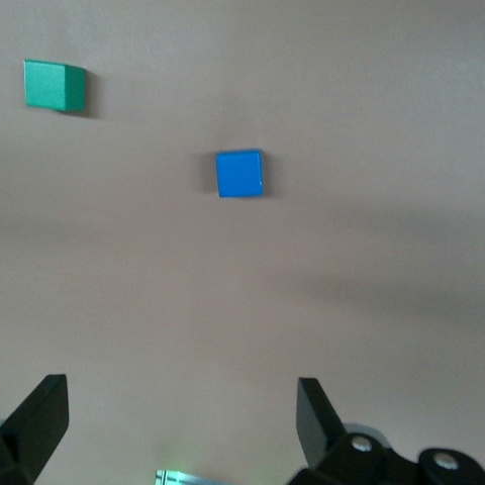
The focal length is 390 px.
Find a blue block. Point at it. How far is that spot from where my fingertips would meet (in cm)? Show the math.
Where the fingertips would meet: at (186, 386), depth ≈ 16.4 cm
Blue block: at (237, 167), depth ≈ 44.1 cm
Forward = object depth − fingertip depth = 44.1 − 16.4 = 27.7 cm
Right of the fingertips ≈ 3.9 cm
Down from the fingertips ≈ -14.6 cm
Straight-line distance = √(forward² + right² + down²) = √(27.7² + 3.9² + (-14.6)²) = 31.6 cm
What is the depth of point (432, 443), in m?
0.583
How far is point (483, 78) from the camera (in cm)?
42.5
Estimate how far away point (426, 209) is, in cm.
47.6
